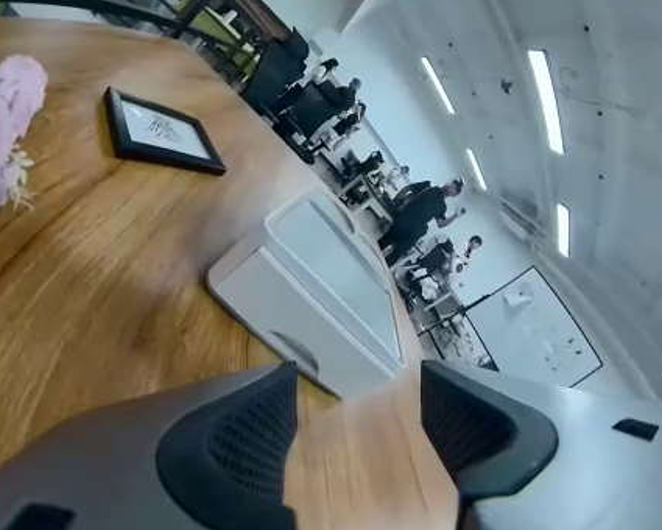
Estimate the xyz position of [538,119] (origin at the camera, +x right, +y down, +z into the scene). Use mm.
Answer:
(3125, -2236, 2388)

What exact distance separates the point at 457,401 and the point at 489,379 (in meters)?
0.01

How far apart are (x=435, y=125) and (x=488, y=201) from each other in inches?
89.28

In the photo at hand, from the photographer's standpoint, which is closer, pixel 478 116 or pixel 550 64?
pixel 550 64

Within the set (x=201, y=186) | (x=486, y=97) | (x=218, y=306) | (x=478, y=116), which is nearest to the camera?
(x=218, y=306)

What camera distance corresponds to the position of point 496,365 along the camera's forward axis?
183.8 centimetres

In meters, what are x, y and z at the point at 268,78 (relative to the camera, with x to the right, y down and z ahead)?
(-0.499, -1.361, 1.442)

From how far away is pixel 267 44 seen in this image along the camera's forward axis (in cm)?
120.3

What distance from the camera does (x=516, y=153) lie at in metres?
3.47

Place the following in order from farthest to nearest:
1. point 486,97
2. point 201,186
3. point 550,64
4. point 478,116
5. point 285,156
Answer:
point 478,116, point 486,97, point 550,64, point 285,156, point 201,186

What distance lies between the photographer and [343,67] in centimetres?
392.7

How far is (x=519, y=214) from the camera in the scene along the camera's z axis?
4150 millimetres

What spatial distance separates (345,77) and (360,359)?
18.134ft

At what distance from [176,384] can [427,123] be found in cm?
606.8

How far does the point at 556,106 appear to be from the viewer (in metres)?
1.44

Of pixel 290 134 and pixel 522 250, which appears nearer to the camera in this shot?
pixel 290 134

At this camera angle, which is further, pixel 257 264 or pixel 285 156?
pixel 285 156

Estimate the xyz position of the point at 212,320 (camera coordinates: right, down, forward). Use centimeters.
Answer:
(-9.8, 4.6, 18.5)

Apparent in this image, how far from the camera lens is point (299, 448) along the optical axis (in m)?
0.17

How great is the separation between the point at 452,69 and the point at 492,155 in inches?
85.10

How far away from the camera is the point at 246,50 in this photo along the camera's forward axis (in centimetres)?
148.9

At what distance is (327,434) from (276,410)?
0.17 metres

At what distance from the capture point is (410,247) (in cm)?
287.9
